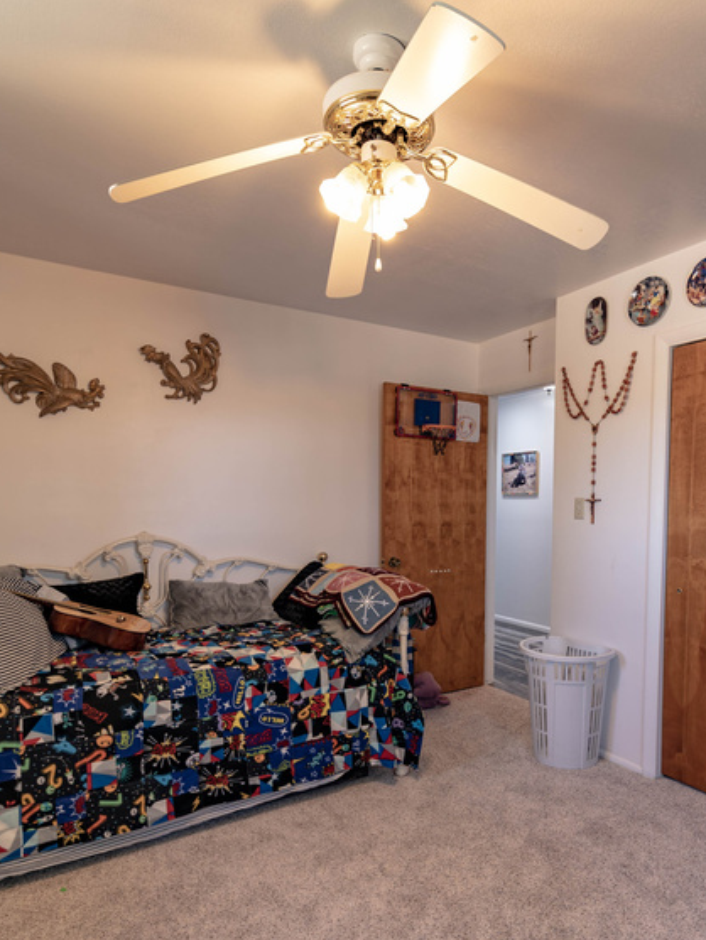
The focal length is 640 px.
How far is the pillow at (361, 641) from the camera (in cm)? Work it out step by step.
Edges: (319, 623), (398, 625)
Real size: about 35.8 cm
Size in pixels = sqrt((398 - 319)^2 + (625 - 623)^2) = 79 px
Distance from the camera = focal length * real size / size in pixels = 640 * 35.8 / 79 = 290.0 cm
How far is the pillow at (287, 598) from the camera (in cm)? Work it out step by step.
Edges: (309, 561), (309, 629)
Real size: about 35.8 cm
Size in pixels = 629 - 561 = 68 px
Distance from the camera = focal length * real size / size in pixels = 640 * 35.8 / 68 = 336.9 cm
